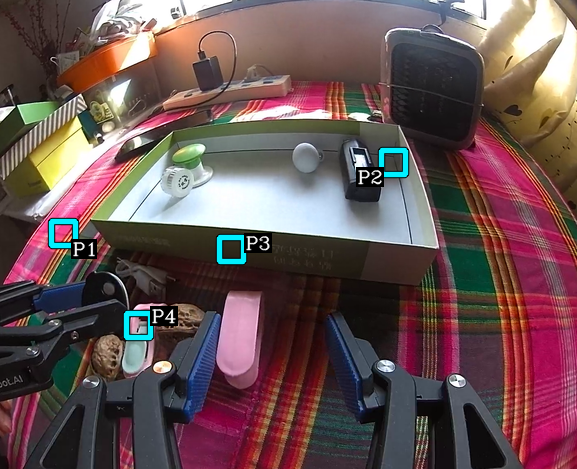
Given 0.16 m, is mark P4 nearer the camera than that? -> yes
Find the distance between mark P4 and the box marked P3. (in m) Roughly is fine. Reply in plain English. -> A string stretched from mark P4 to the box marked P3 would measure 0.07 m.
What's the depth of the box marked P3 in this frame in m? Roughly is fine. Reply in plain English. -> The distance between the camera and the box marked P3 comes out to 0.14 m.
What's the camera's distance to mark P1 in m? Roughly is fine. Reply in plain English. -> The depth of mark P1 is 0.22 m.
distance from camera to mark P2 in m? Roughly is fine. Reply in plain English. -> The distance between the lens and mark P2 is 0.22 m.
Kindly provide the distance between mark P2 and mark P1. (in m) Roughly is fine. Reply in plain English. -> In the real scene, mark P2 and mark P1 are separated by 0.38 m, point to point.
